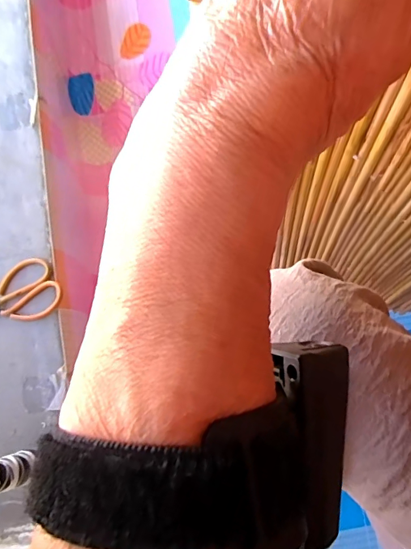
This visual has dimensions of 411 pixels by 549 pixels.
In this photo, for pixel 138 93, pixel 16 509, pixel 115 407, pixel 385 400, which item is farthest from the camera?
pixel 138 93

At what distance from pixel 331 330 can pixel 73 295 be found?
41.5 cm

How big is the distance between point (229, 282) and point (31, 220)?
0.524 metres

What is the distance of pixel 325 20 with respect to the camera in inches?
4.22

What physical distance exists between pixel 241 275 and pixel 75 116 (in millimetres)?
735

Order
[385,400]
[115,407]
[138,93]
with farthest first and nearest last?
[138,93] > [385,400] > [115,407]

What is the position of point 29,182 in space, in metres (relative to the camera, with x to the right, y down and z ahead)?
(-0.225, -0.115, 0.580)

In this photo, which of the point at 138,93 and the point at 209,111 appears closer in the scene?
the point at 209,111

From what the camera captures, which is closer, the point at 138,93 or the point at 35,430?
the point at 35,430

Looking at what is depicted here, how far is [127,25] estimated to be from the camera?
0.793 m

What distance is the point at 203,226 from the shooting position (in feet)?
0.333

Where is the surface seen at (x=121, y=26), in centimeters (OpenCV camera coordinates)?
(-14.2, -42.8, 79.5)

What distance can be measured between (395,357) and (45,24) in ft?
2.725

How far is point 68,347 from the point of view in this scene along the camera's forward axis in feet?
1.734

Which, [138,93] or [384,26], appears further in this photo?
[138,93]

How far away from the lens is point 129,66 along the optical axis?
779 millimetres

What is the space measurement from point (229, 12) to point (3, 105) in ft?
1.922

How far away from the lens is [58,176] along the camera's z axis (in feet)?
2.010

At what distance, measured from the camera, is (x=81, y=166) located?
73.5cm

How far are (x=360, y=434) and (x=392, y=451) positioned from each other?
20mm

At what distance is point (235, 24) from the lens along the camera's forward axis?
113 millimetres

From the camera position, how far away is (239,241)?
10.2 centimetres

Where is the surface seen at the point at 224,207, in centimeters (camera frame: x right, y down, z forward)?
(0.5, -1.6, 10.3)
